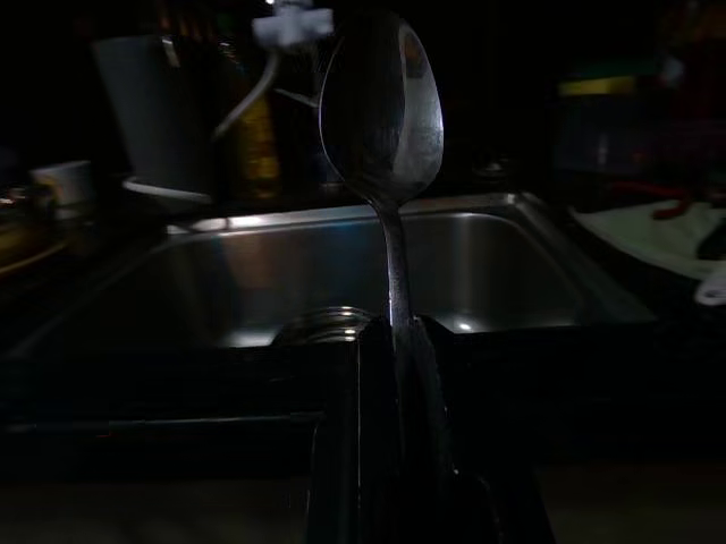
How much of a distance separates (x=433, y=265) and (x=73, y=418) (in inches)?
18.82

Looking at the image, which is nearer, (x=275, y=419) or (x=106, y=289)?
(x=275, y=419)

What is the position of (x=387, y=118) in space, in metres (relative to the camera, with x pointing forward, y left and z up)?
(0.131, -0.008, 0.042)

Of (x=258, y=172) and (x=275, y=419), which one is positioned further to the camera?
(x=258, y=172)

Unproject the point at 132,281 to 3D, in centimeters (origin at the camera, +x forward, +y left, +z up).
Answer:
(57.7, 28.6, -2.1)

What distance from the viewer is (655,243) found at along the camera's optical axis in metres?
0.365

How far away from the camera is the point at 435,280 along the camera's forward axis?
2.126ft

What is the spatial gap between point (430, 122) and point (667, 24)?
63.3 cm

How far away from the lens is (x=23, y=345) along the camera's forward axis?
16.25 inches

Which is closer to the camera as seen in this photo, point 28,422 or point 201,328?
point 28,422

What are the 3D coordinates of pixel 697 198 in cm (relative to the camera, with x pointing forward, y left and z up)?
(43.8, -32.2, 6.3)

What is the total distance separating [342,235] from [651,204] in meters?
0.372

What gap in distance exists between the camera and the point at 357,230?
0.647 metres

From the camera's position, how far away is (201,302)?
0.674 metres

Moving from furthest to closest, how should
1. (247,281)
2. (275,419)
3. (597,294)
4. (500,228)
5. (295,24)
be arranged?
1. (247,281)
2. (500,228)
3. (295,24)
4. (597,294)
5. (275,419)

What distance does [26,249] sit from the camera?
19.85 inches

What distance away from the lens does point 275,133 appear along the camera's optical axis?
0.691m

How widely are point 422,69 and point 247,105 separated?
0.535 meters

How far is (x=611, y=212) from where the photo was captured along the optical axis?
437 millimetres

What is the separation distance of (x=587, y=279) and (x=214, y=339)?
53.2 centimetres

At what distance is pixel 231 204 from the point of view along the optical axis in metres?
0.706

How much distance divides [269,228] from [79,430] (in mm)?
447

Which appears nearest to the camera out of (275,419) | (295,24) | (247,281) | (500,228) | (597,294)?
(275,419)
